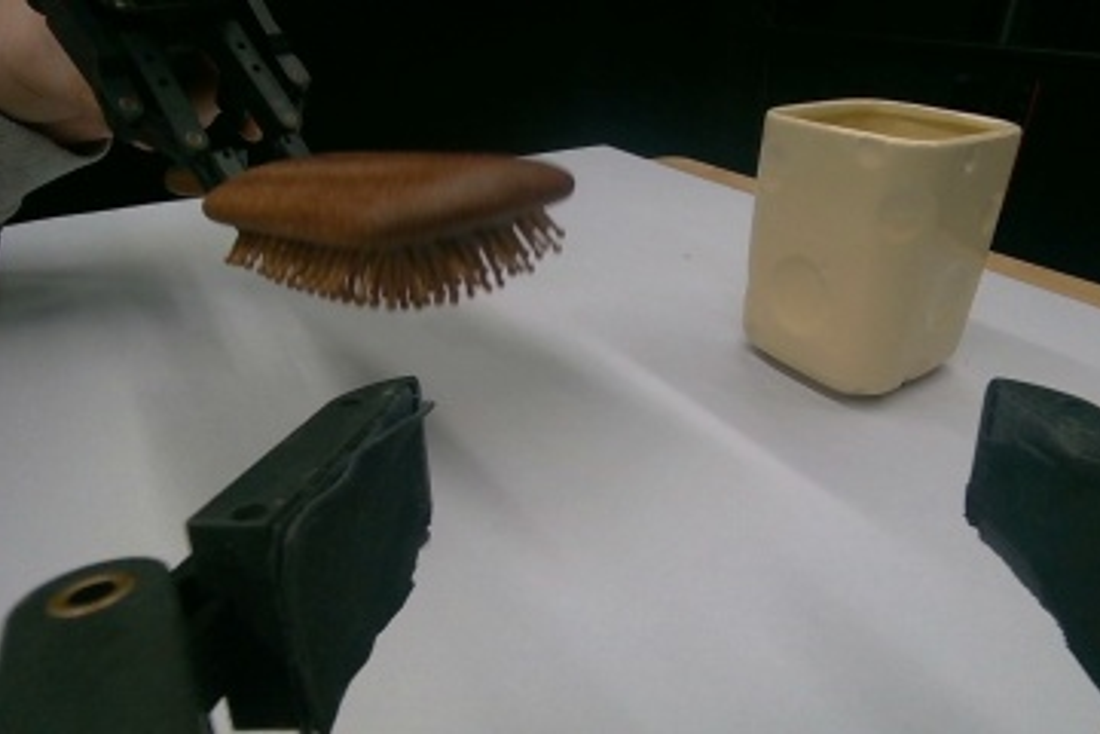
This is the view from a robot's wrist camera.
Operator: To check whether a tray fits between them, you run a ruler from the wooden hairbrush toward the cup. Which way in the picture does it point, right or left?
Robot: Right.
Operator: If this photo were flipped vertically, top to bottom, would the cup be on the left or right side of the wooden hairbrush?
Robot: Right.
